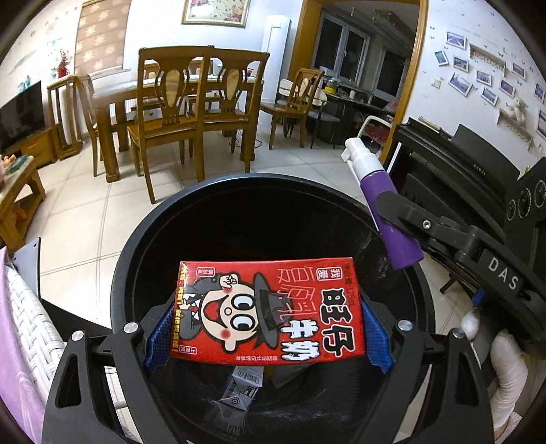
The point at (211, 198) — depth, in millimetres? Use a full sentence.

The point at (211, 198) is at a depth of 215 mm.

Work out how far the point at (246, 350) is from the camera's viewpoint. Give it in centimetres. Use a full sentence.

The camera sees the point at (246, 350) at a depth of 8.1 cm.

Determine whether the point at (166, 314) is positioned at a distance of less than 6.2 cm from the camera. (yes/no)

no

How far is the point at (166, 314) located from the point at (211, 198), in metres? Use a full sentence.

As the crow flies, the point at (166, 314) to the point at (211, 198) is 0.149 m.

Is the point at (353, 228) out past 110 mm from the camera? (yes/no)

yes

